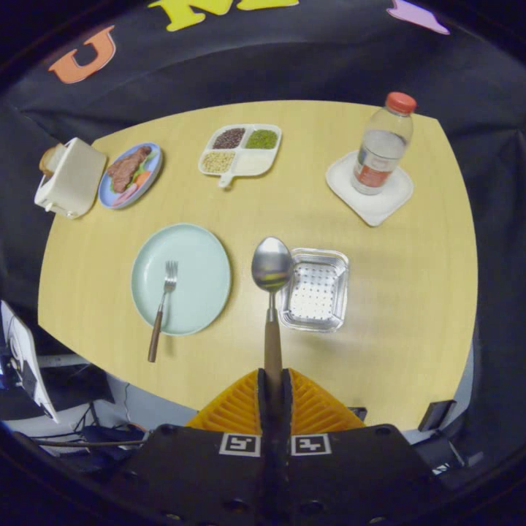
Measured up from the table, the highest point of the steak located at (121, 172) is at five centimetres.
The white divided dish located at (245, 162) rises two centimetres from the table.
